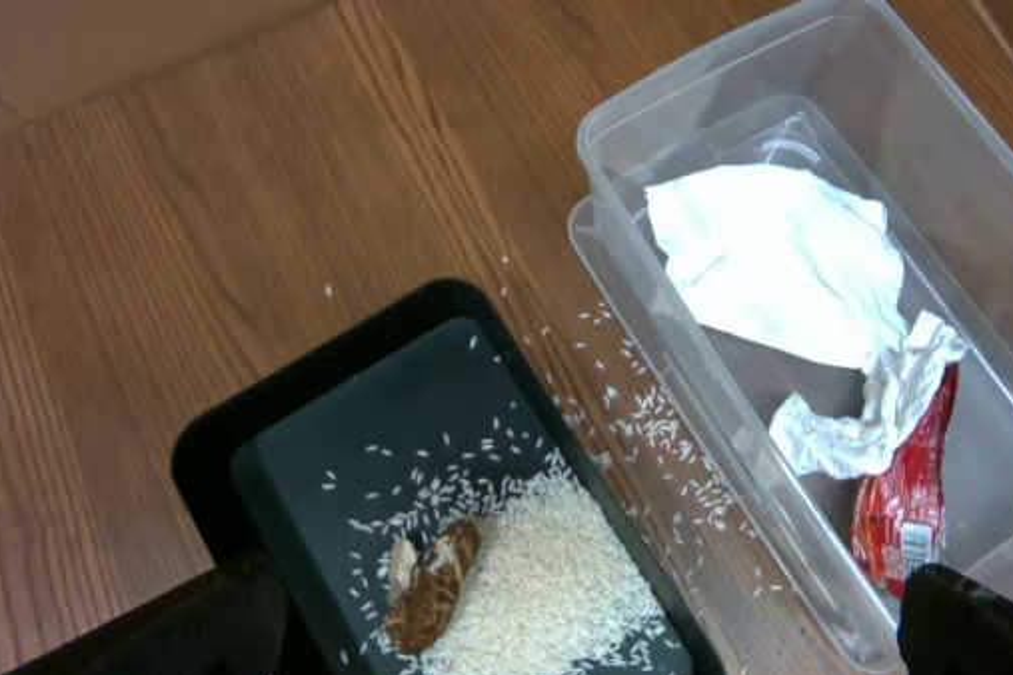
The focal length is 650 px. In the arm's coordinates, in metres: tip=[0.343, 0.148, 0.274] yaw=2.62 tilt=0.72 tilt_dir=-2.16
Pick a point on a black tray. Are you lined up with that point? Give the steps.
Black tray: at (346, 402)
Where the gripper would land, going straight down: (565, 550)
Gap right in the image ≈ -0.130 m
Gap up in the image ≈ 0.082 m
Image right, in the arm's axes = (cos(yaw), sin(yaw)) = (cos(2.62), sin(2.62)) = (-0.867, 0.498)
Image up, in the arm's axes = (-sin(yaw), cos(yaw)) = (-0.498, -0.867)
Move = gap right × image right + gap up × image up = -0.130 × (-0.867, 0.498) + 0.082 × (-0.498, -0.867) = (0.072, -0.136) m
Goal = tip + move = (0.343, 0.148) + (0.072, -0.136) = (0.415, 0.012) m
Distance to move = √(0.072² + (-0.136)²) = 0.154 m
Lined up (within 0.02 m)? 0.154 ≥ 0.02, so no
